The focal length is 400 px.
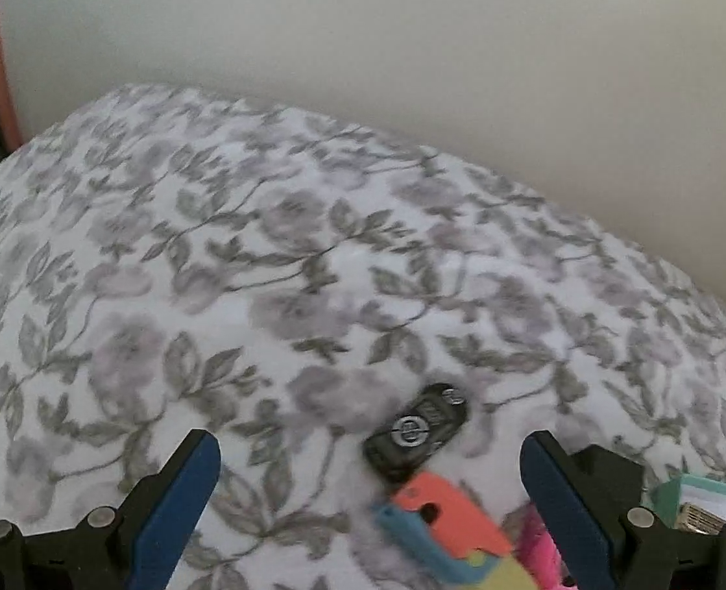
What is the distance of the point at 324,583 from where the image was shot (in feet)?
0.56

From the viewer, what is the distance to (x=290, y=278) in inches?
12.04

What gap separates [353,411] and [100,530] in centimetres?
19.0

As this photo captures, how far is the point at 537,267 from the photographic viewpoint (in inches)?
13.51

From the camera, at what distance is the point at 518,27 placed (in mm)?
342

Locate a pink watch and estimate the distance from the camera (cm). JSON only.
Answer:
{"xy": [541, 555], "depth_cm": 17.0}

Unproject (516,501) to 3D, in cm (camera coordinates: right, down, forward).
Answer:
(9.6, 12.6, 21.0)

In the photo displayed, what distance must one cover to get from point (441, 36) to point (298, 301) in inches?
13.74

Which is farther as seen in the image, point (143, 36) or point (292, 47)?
point (143, 36)

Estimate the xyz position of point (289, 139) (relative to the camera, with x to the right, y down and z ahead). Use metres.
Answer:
(-0.086, -0.184, 0.441)

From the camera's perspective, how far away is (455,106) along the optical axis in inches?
17.10

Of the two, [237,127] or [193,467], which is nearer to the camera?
[193,467]

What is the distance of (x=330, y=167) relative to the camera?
407 mm

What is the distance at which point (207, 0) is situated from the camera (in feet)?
1.46

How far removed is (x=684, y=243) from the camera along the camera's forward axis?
1.273 feet

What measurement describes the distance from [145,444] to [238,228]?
0.648ft

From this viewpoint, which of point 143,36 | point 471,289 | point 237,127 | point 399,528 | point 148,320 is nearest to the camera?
point 399,528

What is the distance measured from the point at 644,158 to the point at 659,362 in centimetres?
24.2

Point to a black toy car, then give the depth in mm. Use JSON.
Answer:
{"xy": [416, 431], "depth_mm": 209}
